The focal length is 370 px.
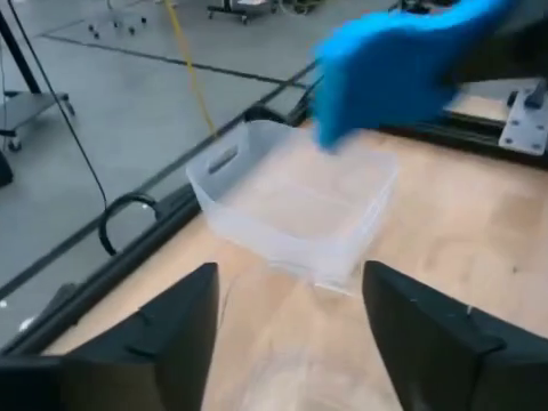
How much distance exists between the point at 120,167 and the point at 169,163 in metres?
0.286

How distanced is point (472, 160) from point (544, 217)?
0.118 m

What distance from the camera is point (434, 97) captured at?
22.3cm

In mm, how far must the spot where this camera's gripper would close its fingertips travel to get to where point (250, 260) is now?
293

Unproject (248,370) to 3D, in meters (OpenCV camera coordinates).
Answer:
(-0.022, 0.139, 0.308)

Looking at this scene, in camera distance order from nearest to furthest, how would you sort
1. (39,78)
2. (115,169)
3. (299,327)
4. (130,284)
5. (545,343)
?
(545,343), (299,327), (130,284), (115,169), (39,78)

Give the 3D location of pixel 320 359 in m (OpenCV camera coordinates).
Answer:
(0.038, 0.130, 0.313)

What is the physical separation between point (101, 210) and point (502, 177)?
1.715m

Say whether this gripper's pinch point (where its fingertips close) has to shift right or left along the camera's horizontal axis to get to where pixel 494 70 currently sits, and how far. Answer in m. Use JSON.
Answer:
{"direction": "right", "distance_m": 0.121}

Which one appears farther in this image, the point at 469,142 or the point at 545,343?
the point at 469,142

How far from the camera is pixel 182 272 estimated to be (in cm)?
39.1

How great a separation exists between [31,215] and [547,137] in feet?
6.673

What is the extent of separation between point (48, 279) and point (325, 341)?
1.503 meters

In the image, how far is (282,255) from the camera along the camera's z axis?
38.3cm

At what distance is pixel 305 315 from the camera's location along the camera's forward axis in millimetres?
345

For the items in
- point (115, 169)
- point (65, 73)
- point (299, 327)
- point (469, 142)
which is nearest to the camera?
point (299, 327)

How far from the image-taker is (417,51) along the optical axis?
0.201 metres

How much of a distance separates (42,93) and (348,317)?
3.031 m

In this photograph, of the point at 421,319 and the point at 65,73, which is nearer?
the point at 421,319

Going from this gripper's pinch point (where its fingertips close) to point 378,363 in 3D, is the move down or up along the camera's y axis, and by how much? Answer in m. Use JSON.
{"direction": "down", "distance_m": 0.110}

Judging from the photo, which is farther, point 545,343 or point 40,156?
point 40,156

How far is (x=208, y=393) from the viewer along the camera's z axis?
0.295 metres

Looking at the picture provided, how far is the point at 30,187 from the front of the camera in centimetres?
196.0

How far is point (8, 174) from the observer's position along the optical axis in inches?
79.90

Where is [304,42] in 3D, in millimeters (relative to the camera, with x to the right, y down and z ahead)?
(262, -1446, 3311)

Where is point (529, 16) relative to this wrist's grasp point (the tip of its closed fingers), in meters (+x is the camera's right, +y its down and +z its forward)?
(0.129, -0.119, 0.091)

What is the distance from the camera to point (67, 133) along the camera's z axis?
239.8 centimetres
